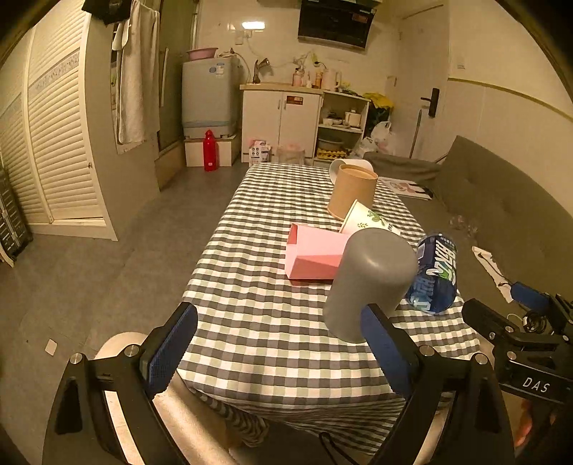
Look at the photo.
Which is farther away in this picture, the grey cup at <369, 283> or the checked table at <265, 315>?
The checked table.

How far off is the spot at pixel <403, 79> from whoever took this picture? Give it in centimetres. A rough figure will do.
147 cm.

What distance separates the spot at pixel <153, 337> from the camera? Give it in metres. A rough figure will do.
0.07 m.

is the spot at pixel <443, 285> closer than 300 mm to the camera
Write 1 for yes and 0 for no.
1

